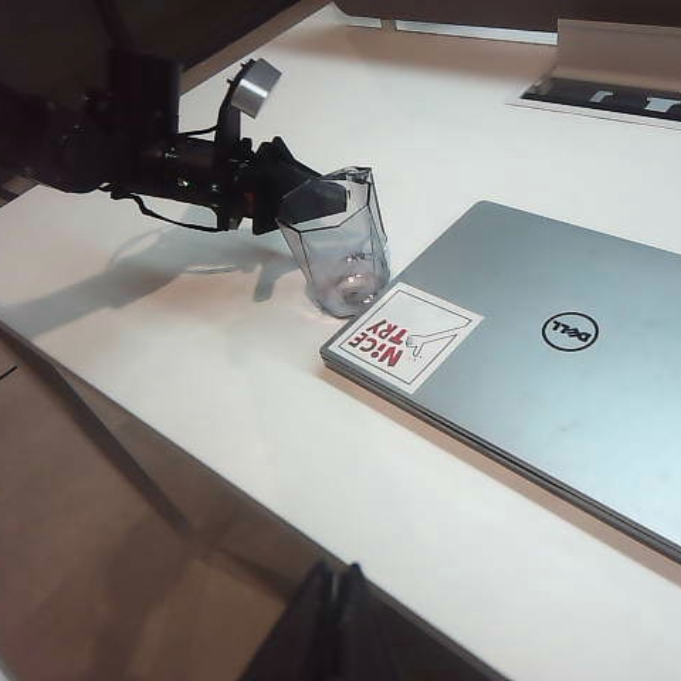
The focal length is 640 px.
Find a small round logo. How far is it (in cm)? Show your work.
Location: (569, 332)
Endpoints: (542, 331), (598, 331)
Span in pixels = 598 - 542 = 56 px
Physical span ≈ 3.9 cm
Distance from the camera = focal length · physical span / span in pixels = 640 · 3.9 / 56 = 44.6 cm
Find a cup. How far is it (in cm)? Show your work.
Location: (329, 220)
Endpoints: (294, 253), (385, 233)
Span in pixels = √((385 - 294)² + (253 - 233)²) = 93 px
Physical span ≈ 8.0 cm
Distance from the camera = focal length · physical span / span in pixels = 640 · 8.0 / 93 = 55.1 cm
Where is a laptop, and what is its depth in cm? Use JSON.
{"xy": [651, 382], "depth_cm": 43.2}
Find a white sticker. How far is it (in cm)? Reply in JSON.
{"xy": [412, 329], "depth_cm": 51.2}
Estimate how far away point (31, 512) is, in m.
1.514
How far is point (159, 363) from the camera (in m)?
0.573
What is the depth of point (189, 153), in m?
0.545
